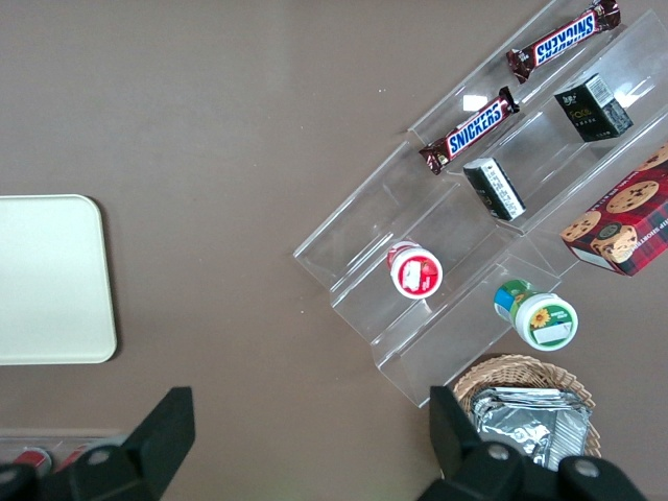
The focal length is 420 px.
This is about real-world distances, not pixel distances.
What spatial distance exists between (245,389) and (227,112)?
0.419m

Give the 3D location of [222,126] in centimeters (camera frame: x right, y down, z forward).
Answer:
(-16.6, -17.0, 58.5)

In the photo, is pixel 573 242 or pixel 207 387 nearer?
pixel 573 242

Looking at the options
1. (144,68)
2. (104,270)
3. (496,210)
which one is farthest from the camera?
(104,270)

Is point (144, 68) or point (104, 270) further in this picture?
point (104, 270)

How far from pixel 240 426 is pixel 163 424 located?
1.973ft

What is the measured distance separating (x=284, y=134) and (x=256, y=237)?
6.08 inches

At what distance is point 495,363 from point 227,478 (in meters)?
0.463

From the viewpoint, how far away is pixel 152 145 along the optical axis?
592 mm

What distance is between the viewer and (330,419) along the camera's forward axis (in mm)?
658

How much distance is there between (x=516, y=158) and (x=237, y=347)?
1.626 feet

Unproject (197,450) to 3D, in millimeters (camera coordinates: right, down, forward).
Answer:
(-226, 323, 662)

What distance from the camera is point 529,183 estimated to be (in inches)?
23.05

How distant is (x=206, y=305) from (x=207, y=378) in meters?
0.118

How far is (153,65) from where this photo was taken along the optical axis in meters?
0.573

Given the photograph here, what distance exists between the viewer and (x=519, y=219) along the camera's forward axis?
47.4 centimetres

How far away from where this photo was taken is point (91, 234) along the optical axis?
61.2cm

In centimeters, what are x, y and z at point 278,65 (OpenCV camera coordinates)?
(-8.5, -25.0, 57.0)

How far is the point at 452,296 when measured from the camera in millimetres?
527

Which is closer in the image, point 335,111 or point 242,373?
point 335,111

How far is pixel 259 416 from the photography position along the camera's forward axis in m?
0.657

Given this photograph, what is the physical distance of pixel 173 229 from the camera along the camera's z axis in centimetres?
61.1

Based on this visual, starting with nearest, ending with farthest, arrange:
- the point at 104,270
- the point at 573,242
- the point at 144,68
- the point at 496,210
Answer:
the point at 573,242 < the point at 496,210 < the point at 144,68 < the point at 104,270
